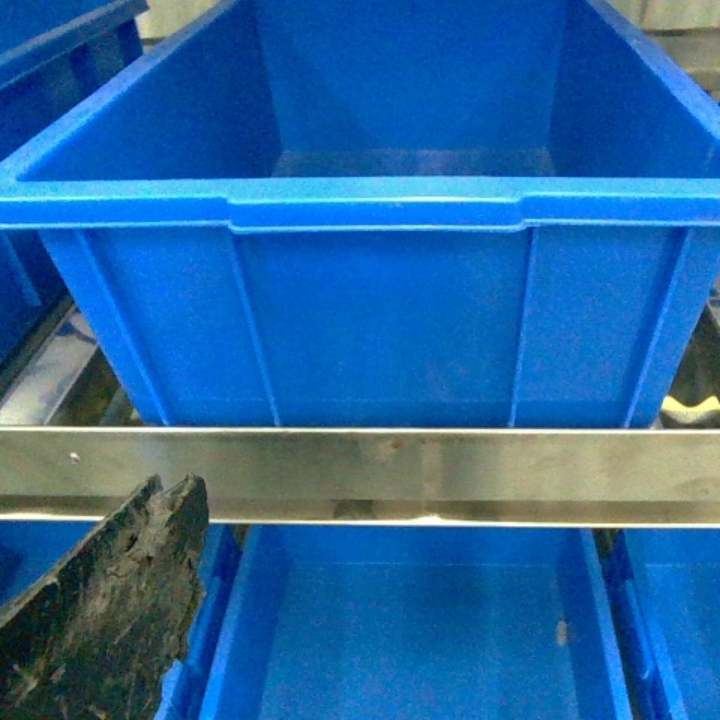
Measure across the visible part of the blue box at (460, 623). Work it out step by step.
Real size ≈ 42.5 cm
Endpoints: (225, 623), (611, 623)
Apparent size = 611 - 225 = 386 px
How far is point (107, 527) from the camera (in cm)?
8.0
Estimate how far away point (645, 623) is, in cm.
63.5
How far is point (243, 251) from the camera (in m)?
0.27
